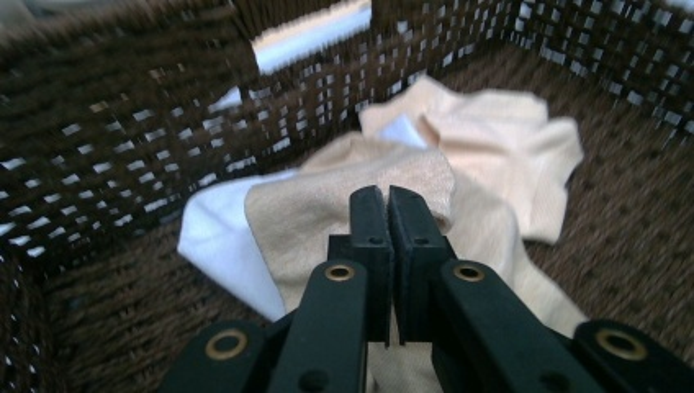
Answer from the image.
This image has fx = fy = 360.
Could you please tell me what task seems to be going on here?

The gripper seems to be reaching for the cloths, perhaps to pick one up.

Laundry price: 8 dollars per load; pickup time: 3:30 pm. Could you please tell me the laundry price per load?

The laundry price is 8 dollars per load.

what depth is the point at (401, 74) at
Use centimetres.

25.1 centimeters

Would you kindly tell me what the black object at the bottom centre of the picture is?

A robot gripper

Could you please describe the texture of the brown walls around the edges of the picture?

The brown walls have a woven, wicker-like texture with small gaps that let light through.

